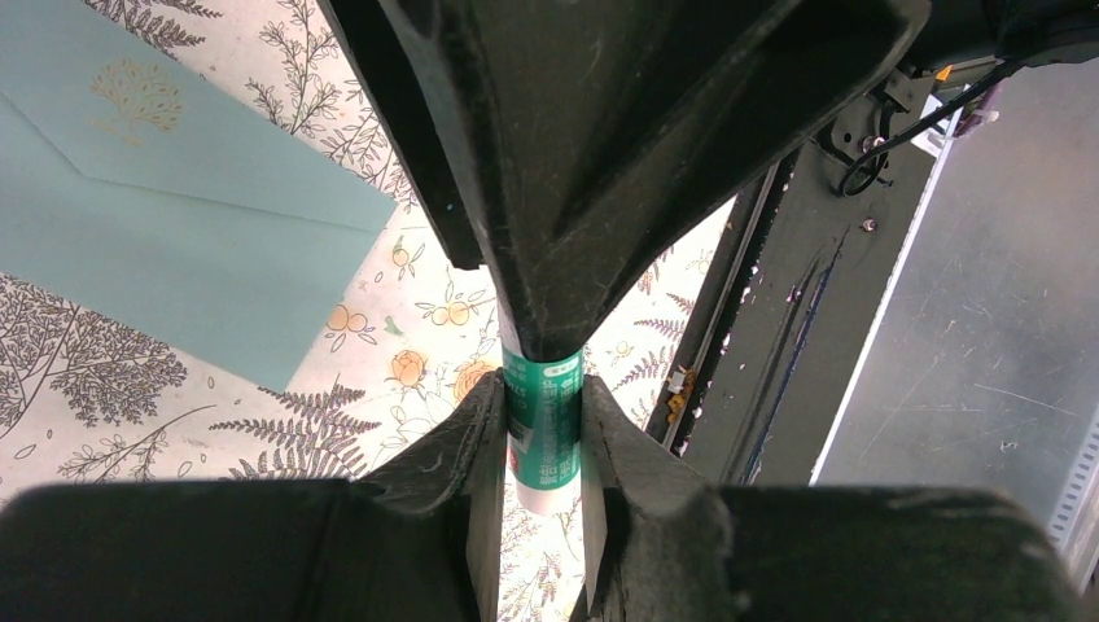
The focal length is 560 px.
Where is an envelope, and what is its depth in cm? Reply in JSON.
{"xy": [184, 220], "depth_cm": 24.4}
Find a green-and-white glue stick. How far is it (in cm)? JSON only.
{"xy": [543, 382], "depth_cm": 12.2}
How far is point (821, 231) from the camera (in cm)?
37.5
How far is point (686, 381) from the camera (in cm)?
36.5
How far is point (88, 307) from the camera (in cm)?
23.7
